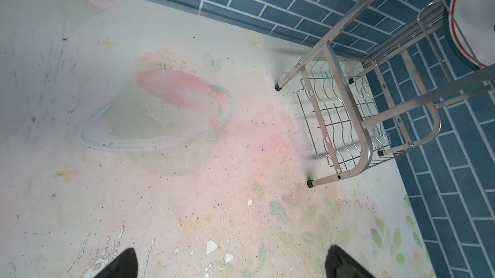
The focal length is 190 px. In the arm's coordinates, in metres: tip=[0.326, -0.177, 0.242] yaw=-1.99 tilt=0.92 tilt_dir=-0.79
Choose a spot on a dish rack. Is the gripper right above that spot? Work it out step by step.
Dish rack: pixel (346, 104)
Going straight down, the gripper lands at: (167, 228)
Gap right in the picture ~ 0.242 m
Gap up in the picture ~ 0.177 m
Picture right, in the arm's axes = (cos(yaw), sin(yaw)) = (cos(-1.99), sin(-1.99)) = (-0.407, -0.913)
Picture up, in the arm's axes = (-sin(yaw), cos(yaw)) = (0.913, -0.407)
Move = gap right * picture right + gap up * picture up = 0.242 * (-0.407, -0.913) + 0.177 * (0.913, -0.407) = (0.063, -0.293) m
Goal = tip + move = (0.326, -0.177) + (0.063, -0.293) = (0.389, -0.470) m
Length of the move = sqrt(0.063**2 + (-0.293)**2) = 0.300 m
Lined up (within 0.02 m)? 0.300 >= 0.02, so no
